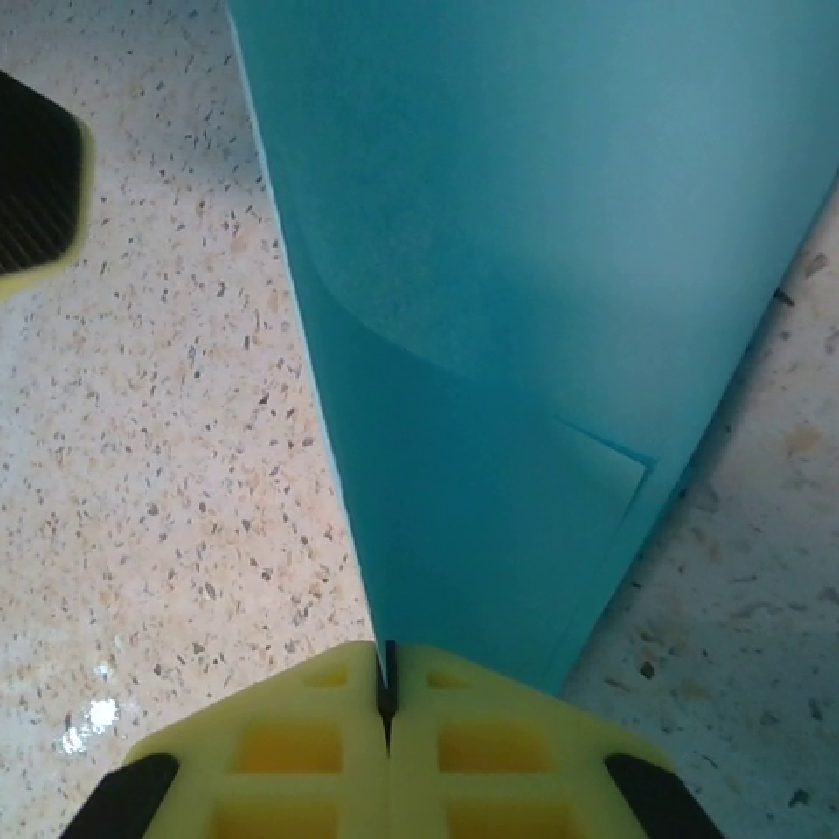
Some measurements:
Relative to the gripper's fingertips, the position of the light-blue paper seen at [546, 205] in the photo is higher.
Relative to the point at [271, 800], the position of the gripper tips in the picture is higher.
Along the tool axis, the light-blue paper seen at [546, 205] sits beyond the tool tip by 2 inches.
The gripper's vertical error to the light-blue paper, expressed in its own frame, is 2 inches up.
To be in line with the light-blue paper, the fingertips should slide 1 inch right.
